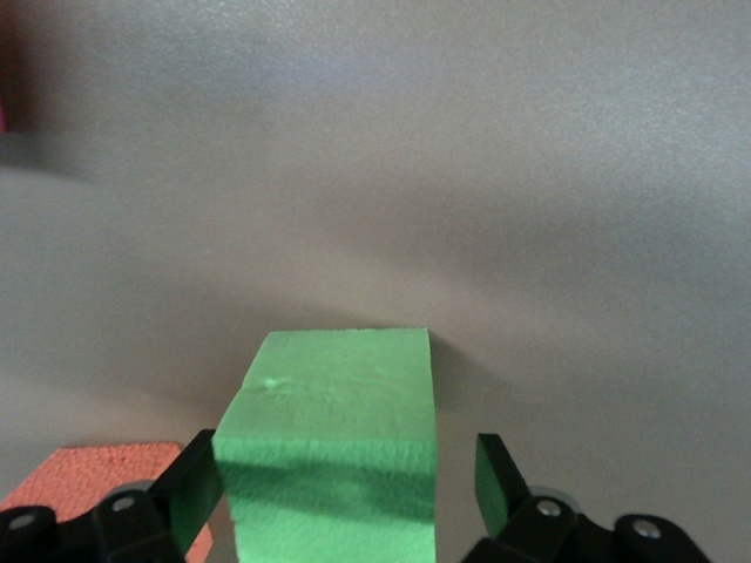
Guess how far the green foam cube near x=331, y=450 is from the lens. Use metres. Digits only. 0.12
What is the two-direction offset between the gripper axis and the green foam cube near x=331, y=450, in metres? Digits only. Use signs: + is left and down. (0.00, -0.02)
